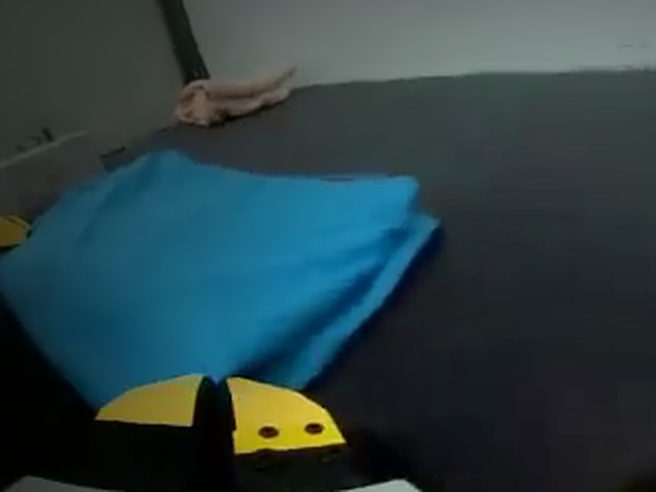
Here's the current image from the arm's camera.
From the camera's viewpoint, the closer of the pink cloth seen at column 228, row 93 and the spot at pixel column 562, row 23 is the spot at pixel column 562, row 23.
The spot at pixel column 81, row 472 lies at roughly 0.062 m from the camera.
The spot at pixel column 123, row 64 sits 0.846 m from the camera.
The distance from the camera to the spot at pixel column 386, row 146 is 0.355 m.
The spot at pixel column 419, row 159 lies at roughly 0.312 m from the camera.
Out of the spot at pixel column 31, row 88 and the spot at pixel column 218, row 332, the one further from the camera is the spot at pixel column 31, row 88.
